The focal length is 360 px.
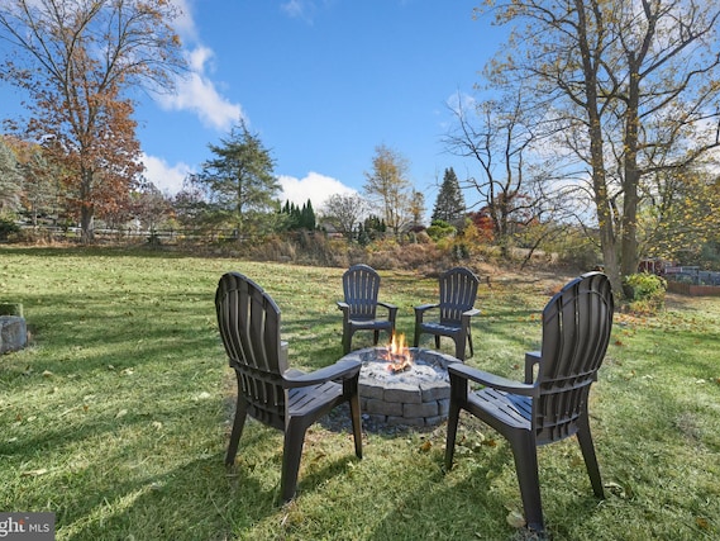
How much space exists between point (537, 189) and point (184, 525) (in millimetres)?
9497

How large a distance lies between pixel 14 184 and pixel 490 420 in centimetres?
4151

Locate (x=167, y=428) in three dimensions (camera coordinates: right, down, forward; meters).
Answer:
(-1.23, 1.02, 2.36)

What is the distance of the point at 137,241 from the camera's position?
17.6 m

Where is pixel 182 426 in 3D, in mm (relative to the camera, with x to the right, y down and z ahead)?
(-1153, 1018, 2401)

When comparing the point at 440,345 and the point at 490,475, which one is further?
the point at 440,345

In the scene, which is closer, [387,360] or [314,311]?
[387,360]

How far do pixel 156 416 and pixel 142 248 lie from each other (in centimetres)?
1615

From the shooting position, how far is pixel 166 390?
291cm

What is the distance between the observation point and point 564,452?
2.15 metres

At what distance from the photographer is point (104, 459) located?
6.68ft

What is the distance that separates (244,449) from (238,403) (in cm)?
40

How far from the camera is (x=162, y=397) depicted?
9.19 feet

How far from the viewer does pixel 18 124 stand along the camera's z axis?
15.2 metres

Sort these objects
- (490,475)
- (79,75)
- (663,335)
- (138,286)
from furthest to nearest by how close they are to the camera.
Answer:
(79,75)
(138,286)
(663,335)
(490,475)

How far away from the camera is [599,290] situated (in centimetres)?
167

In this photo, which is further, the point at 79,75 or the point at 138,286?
the point at 79,75

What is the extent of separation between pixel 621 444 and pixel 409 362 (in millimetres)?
1494

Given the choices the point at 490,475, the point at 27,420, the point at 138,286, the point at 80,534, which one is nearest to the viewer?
the point at 80,534

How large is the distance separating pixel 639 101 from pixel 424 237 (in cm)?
1022

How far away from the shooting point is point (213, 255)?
15.9 metres

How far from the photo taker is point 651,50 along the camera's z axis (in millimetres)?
8289

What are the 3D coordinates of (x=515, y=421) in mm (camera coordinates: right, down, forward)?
(715, 690, 1628)
